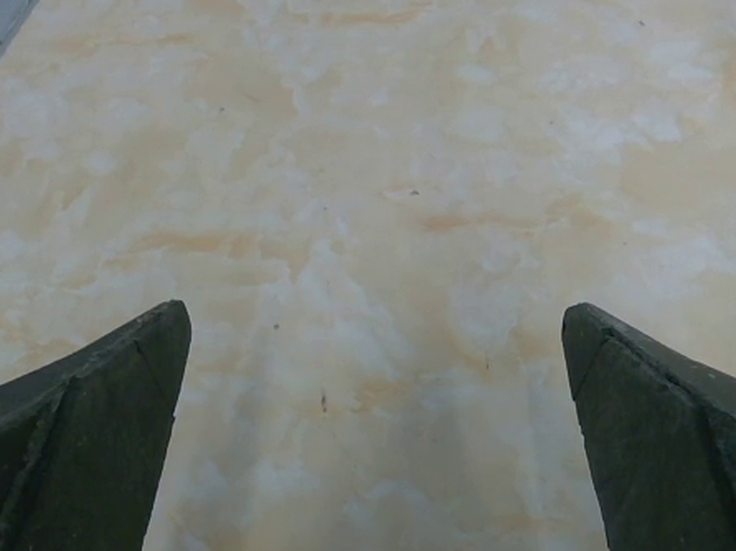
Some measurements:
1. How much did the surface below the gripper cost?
Can't tell from the photo.
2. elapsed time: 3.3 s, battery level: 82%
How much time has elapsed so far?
3.3 s
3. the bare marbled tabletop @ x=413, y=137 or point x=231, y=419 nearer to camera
point x=231, y=419
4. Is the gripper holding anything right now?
No, it's holding nothing.
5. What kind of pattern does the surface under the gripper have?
A mottled, marble-like pattern.
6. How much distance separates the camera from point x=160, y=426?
134 mm
